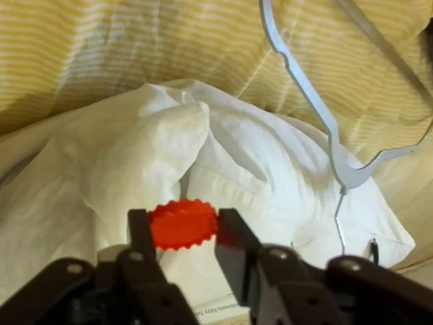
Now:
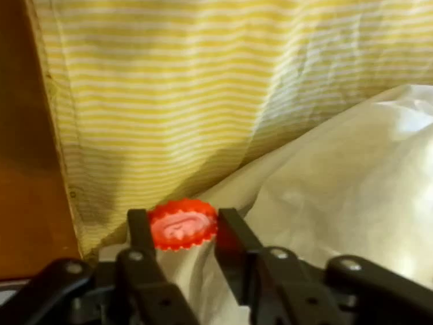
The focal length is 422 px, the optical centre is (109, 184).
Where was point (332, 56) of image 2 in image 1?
[135, 34]
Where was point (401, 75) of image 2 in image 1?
[193, 70]
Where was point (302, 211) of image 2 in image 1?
[74, 164]
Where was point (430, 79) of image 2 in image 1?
[216, 81]
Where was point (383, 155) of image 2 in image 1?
[129, 126]
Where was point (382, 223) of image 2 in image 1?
[117, 183]
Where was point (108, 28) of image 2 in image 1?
out of view
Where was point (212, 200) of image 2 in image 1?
[11, 141]
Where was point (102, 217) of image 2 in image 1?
out of view
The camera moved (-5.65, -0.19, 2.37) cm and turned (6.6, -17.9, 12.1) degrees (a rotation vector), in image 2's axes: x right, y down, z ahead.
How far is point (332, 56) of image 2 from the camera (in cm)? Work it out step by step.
In image 1: (135, 34)
Lens distortion: small
Corrected for the turn = (135, 34) rotated by (-6.6, 17.9, -12.1) degrees = (241, 64)
Disparity in x = 241 − 332 = -91 px
Pixels from centre = 241 − 109 = 132 px
Depth = (focal length × move right − pixels from centre × move ahead) / disparity = (422 × (-5.65) − 132 × 2.37) / (-91) = (-2384.3 − 312.84) / (-91) = -2697.14 / (-91) = 29.6 cm
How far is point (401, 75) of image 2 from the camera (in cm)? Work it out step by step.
In image 1: (193, 70)
Lens distortion: small
Corrected for the turn = (193, 70) rotated by (-6.6, 17.9, -12.1) degrees = (314, 80)
Disparity in x = 314 − 401 = -87 px
Pixels from centre = 314 − 109 = 205 px
Depth = (focal length × move right − pixels from centre × move ahead) / disparity = (422 × (-5.65) − 205 × 2.37) / (-87) = (-2384.3 − 485.85) / (-87) = -2870.15 / (-87) = 33.0 cm
